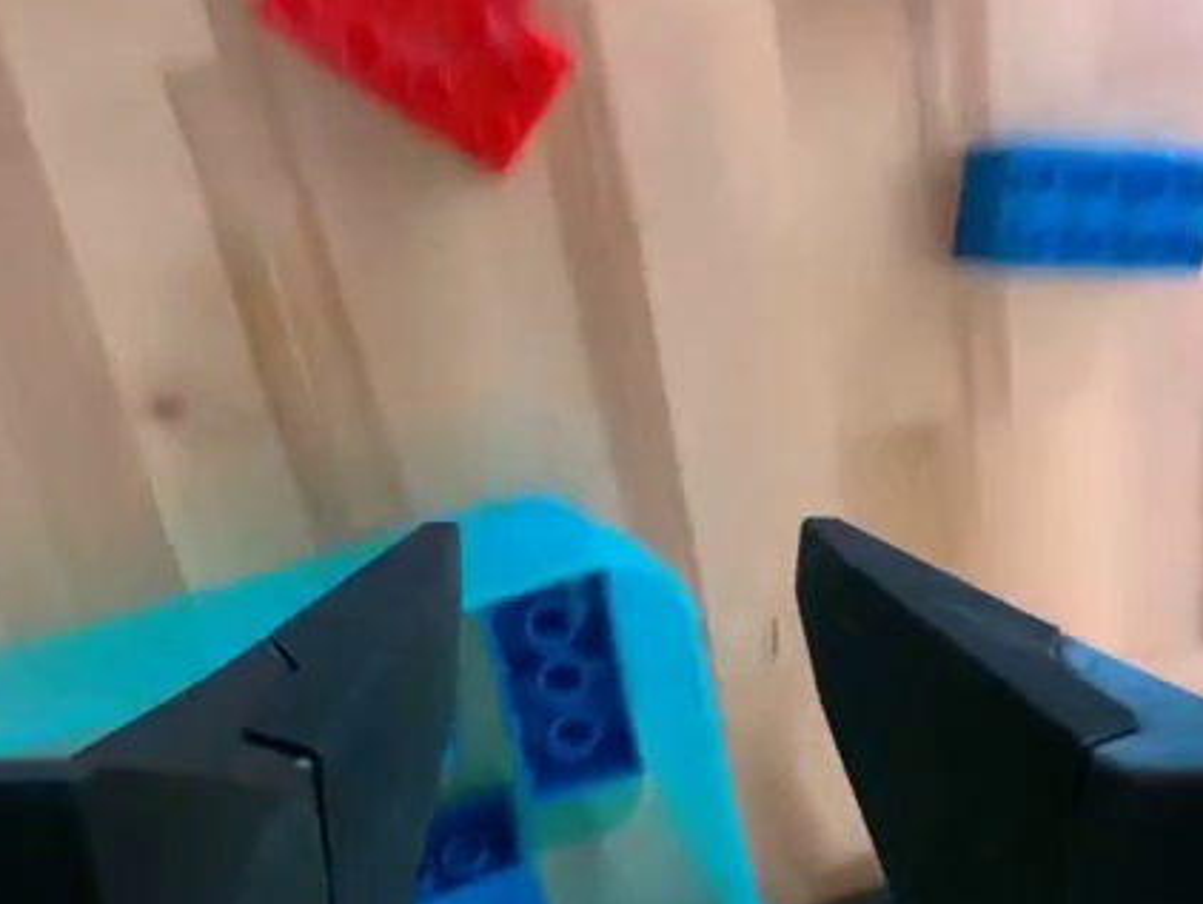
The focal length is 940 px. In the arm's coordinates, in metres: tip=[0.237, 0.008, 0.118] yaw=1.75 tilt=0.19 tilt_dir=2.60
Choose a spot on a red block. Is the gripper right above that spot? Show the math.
Red block: at (389, 15)
Spot straight below the gripper: (542, 375)
Gap right in the picture ≈ -0.034 m
Gap up in the picture ≈ 0.080 m
Picture right, in the arm's axes = (cos(yaw), sin(yaw)) = (cos(1.75), sin(1.75)) = (-0.178, 0.984)
Picture up, in the arm's axes = (-sin(yaw), cos(yaw)) = (-0.984, -0.178)
Move = gap right · picture right + gap up · picture up = -0.034 · (-0.178, 0.984) + 0.080 · (-0.984, -0.178) = (-0.073, -0.048) m
New position = tip + move = (0.237, 0.008) + (-0.073, -0.048) = (0.164, -0.040) m
Distance to move = √((-0.073)² + (-0.048)²) = 0.087 m
Lined up (within 0.02 m)? 0.087 ≥ 0.02, so no
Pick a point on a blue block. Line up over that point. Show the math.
Blue block: at (1073, 206)
Spot straight below the gripper: (542, 375)
Gap right in the picture ≈ 0.134 m
Gap up in the picture ≈ 0.042 m
Picture right, in the arm's axes = (cos(yaw), sin(yaw)) = (cos(1.75), sin(1.75)) = (-0.178, 0.984)
Picture up, in the arm's axes = (-sin(yaw), cos(yaw)) = (-0.984, -0.178)
Move = gap right · picture right + gap up · picture up = 0.134 · (-0.178, 0.984) + 0.042 · (-0.984, -0.178) = (-0.065, 0.124) m
New position = tip + move = (0.237, 0.008) + (-0.065, 0.124) = (0.172, 0.132) m
Distance to move = √((-0.065)² + 0.124²) = 0.140 m
Already lined up (within 0.02 m)? 0.140 ≥ 0.02, so no
